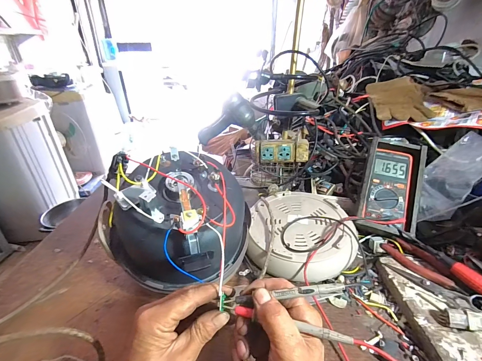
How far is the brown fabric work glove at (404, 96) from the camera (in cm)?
77.1
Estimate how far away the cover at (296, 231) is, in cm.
51.1
